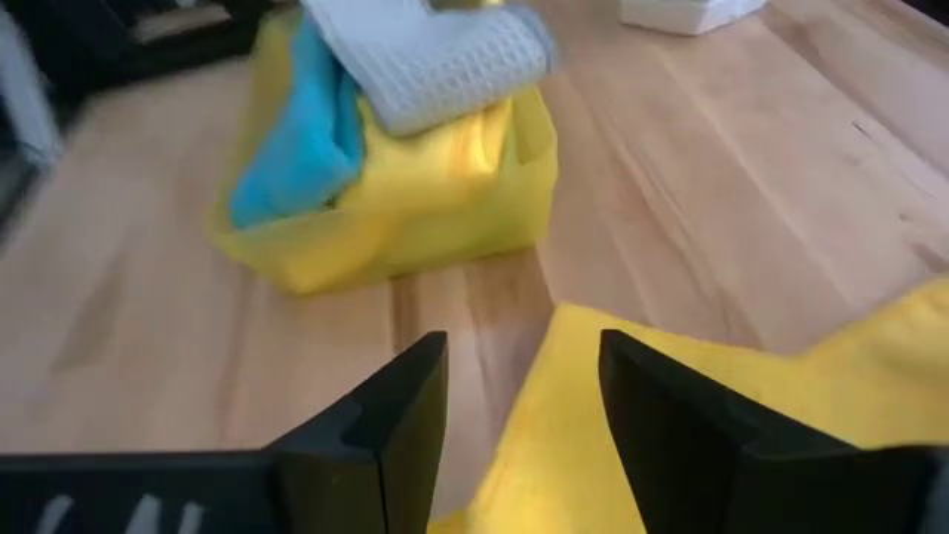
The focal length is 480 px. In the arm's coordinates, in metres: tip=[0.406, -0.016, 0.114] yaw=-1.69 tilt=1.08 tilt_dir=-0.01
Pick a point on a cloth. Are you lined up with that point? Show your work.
Cloth: at (304, 168)
Where the gripper would land if it went straight down: (563, 500)
Error right in the picture: about -0.108 m
Error up in the picture: about 0.138 m
Picture right, in the arm's axes = (cos(yaw), sin(yaw)) = (cos(-1.69), sin(-1.69)) = (-0.119, -0.993)
Picture up, in the arm's axes = (-sin(yaw), cos(yaw)) = (0.993, -0.119)
Move = error right * picture right + error up * picture up = -0.108 * (-0.119, -0.993) + 0.138 * (0.993, -0.119) = (0.150, 0.091) m
Target = tip + move = (0.406, -0.016) + (0.150, 0.091) = (0.556, 0.075) m
Distance to move = sqrt(0.150^2 + 0.091^2) = 0.175 m
Lined up (within 0.02 m)? 0.175 >= 0.02, so no
